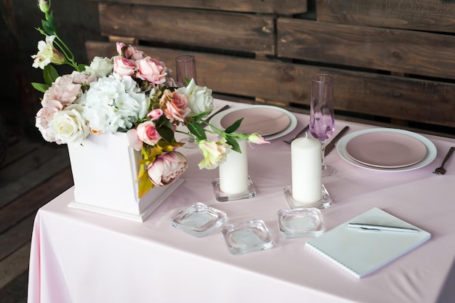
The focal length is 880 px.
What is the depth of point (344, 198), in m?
1.98
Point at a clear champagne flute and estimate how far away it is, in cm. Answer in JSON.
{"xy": [322, 114], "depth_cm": 200.0}
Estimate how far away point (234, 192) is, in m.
2.00
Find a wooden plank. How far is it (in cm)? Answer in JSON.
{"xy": [190, 27], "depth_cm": 328.4}
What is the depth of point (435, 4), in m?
2.74
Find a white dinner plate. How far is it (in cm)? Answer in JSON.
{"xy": [389, 164], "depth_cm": 208.5}
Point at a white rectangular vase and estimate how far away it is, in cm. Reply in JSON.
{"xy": [111, 178], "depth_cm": 194.3}
